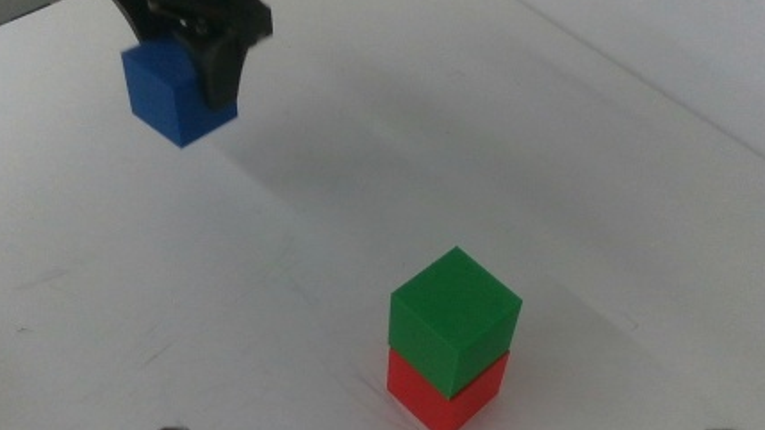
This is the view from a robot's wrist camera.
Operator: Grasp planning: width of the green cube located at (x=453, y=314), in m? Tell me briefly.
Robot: The breadth of the green cube located at (x=453, y=314) is about 0.067 m.
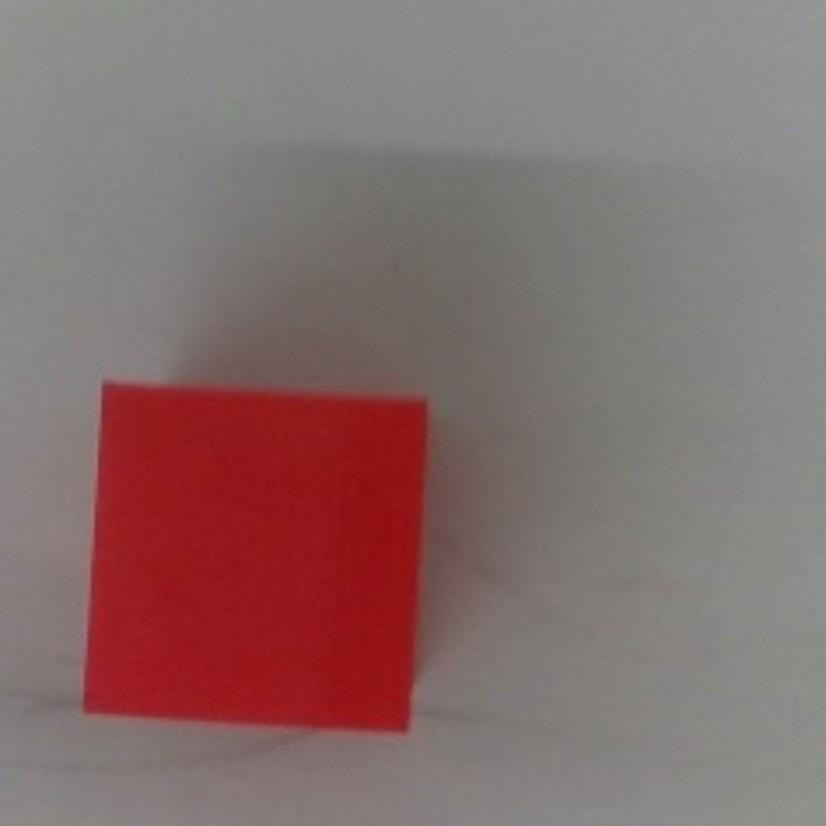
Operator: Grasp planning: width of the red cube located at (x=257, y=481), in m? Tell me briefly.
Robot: The breadth of the red cube located at (x=257, y=481) is about 0.040 m.
